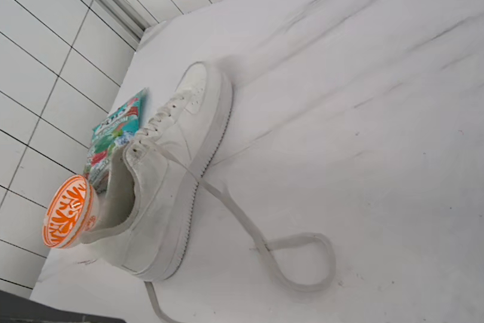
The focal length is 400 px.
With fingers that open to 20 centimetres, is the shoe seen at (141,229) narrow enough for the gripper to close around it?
Yes
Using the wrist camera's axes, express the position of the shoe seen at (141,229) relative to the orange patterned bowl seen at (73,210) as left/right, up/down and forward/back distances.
Right by 13.2 centimetres, then down by 2.5 centimetres, then back by 19.2 centimetres
